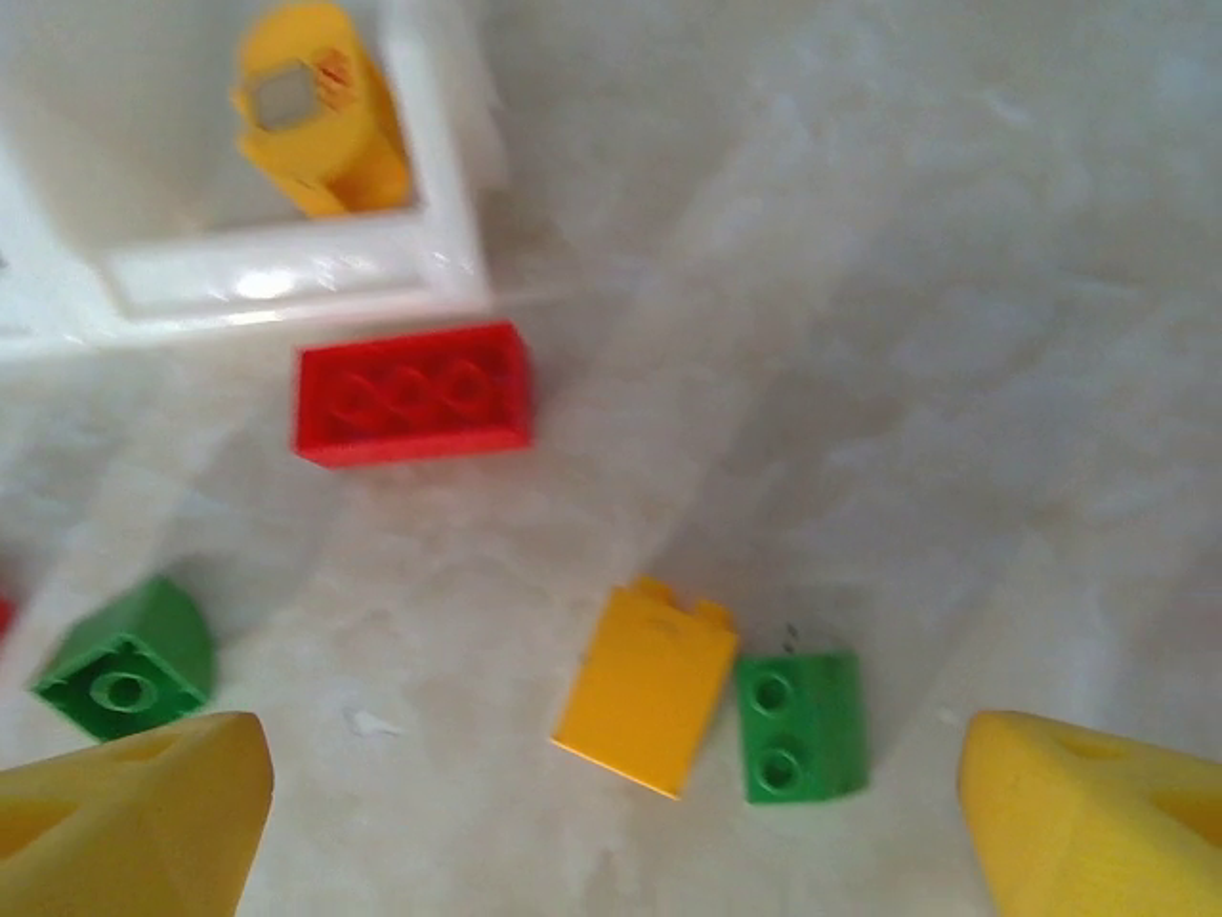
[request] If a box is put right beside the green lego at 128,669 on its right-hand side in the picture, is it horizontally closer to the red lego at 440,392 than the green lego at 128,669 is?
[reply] yes
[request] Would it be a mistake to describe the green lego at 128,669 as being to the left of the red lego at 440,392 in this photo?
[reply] no
